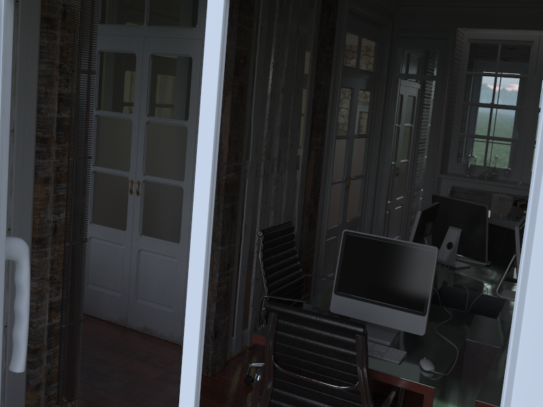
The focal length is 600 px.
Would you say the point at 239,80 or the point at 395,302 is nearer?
the point at 395,302

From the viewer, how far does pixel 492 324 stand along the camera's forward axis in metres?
3.25

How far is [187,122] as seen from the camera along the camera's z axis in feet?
13.8

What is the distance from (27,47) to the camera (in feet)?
8.18

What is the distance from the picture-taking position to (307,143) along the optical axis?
4.81 metres

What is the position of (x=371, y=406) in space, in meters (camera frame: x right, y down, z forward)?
(0.40, 0.80, 2.42)

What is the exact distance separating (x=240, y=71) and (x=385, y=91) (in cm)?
281

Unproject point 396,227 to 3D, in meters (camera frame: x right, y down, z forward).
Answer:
(1.53, 0.30, 7.39)

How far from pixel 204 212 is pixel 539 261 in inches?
11.0

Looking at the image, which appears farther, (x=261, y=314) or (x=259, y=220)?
(x=259, y=220)

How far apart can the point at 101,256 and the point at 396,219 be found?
384cm

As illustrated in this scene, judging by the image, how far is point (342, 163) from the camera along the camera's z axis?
5558 millimetres

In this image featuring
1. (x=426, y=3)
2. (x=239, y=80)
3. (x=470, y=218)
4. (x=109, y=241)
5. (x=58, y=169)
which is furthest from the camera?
(x=426, y=3)

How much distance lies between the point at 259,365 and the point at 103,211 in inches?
68.6

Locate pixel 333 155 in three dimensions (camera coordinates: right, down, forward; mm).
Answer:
(532, -412, 5136)

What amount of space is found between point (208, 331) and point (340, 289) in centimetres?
127

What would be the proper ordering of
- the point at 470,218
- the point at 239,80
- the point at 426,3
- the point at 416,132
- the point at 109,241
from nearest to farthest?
the point at 239,80 → the point at 470,218 → the point at 109,241 → the point at 426,3 → the point at 416,132

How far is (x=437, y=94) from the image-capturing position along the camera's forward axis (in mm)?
5889

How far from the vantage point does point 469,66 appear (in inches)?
238

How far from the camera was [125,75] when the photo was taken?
14.6 feet

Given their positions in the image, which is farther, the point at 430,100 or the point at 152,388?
the point at 430,100

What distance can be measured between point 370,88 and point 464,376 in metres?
3.44

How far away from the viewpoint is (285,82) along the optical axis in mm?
4320
